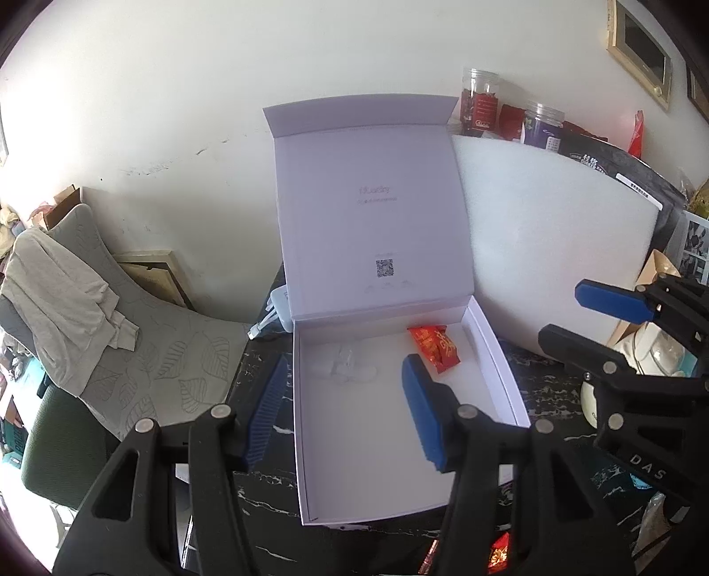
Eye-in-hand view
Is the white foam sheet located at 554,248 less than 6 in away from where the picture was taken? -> Nope
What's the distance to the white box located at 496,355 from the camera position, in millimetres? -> About 261 mm
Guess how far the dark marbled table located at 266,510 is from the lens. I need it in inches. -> About 7.9 in
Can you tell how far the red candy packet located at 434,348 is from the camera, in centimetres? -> About 29.3 cm
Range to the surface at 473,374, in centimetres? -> About 29.3 cm
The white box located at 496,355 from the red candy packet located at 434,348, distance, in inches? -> About 2.9 in
